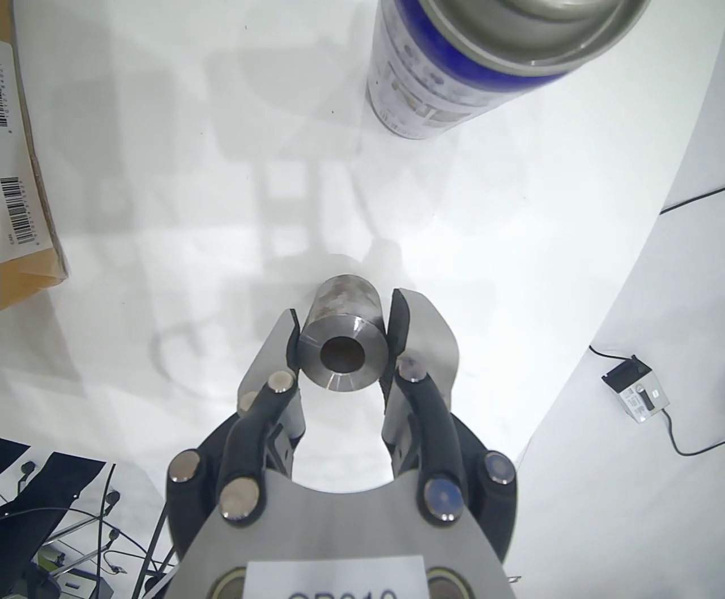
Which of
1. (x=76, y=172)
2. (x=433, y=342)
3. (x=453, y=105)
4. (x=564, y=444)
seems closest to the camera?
(x=453, y=105)

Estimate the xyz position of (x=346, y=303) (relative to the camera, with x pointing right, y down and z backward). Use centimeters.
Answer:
(-0.3, 0.3, -10.6)

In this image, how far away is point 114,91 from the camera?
0.371ft

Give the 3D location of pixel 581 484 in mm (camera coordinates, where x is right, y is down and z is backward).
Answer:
(988, 802, -1087)

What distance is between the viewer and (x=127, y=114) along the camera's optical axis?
117 mm

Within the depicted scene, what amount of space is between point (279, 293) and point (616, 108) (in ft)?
0.62

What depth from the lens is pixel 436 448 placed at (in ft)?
0.22

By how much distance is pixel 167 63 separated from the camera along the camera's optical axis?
108mm

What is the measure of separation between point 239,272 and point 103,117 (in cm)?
9.6

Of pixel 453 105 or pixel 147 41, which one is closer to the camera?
pixel 453 105

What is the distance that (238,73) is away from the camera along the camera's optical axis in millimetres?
110

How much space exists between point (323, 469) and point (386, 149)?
242 mm

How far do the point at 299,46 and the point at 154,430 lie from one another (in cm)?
26.7

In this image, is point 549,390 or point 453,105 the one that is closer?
point 453,105

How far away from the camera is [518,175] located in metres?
0.12

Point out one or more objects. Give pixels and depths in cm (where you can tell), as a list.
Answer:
- cable [670,433]
- spray can [453,68]: 4.7 cm
- white table [170,142]: 12.3 cm
- short hollow steel cylinder [342,334]: 10.3 cm

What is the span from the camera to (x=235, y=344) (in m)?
0.17

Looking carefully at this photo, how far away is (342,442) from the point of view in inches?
8.44
